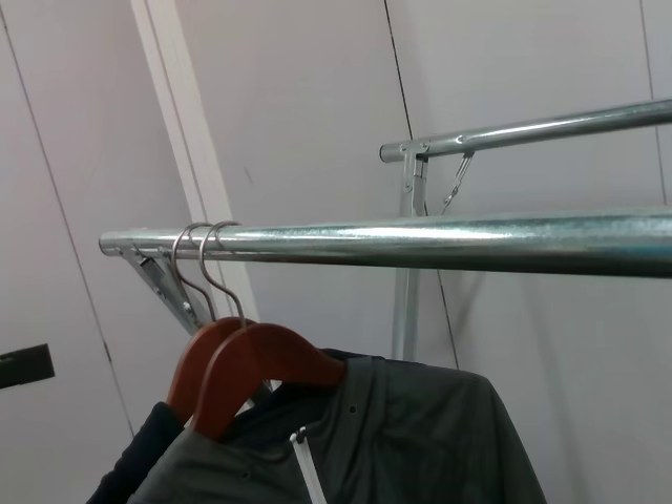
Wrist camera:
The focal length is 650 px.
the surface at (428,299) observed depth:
1419 millimeters.
